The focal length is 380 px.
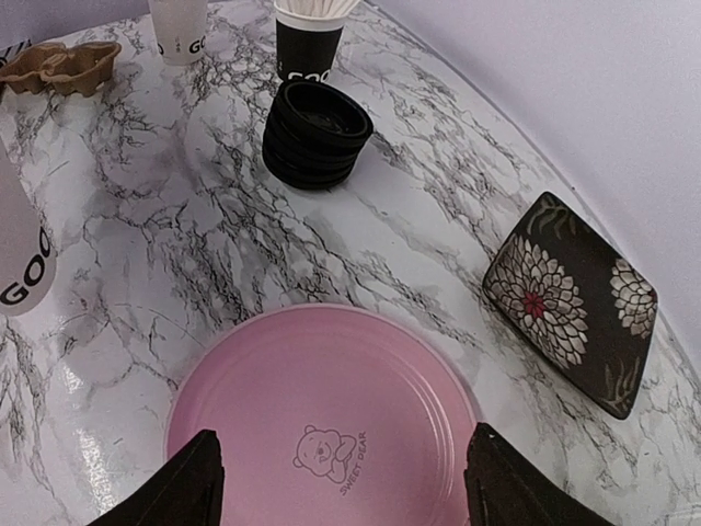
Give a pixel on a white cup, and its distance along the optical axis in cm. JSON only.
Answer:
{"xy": [181, 27], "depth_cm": 39.5}

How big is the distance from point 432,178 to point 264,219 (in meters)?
0.186

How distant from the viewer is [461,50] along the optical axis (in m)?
0.568

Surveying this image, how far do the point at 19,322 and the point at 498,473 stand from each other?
13.23 inches

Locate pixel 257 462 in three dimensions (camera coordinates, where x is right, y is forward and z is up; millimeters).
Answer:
(-53, 213, -129)

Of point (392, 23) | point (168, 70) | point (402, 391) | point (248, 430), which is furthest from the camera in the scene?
point (392, 23)

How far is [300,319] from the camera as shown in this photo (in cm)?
25.6

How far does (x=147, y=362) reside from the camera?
23.8 centimetres

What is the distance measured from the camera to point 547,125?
474mm

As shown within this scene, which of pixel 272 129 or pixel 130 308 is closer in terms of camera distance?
pixel 130 308

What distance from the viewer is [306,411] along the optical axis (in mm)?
237

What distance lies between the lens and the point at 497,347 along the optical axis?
0.293 m

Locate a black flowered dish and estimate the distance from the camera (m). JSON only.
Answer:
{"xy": [570, 295], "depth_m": 0.327}

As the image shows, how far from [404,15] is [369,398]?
72.8 centimetres

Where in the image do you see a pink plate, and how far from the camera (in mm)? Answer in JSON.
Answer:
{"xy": [323, 422], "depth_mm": 235}

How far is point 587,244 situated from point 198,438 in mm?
422

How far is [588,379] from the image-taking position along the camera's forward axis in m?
0.273

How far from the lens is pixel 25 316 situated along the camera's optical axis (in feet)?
0.756

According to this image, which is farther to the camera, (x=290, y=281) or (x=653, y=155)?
(x=653, y=155)

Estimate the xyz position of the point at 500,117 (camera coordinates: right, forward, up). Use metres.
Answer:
(0.234, 0.499, 0.211)
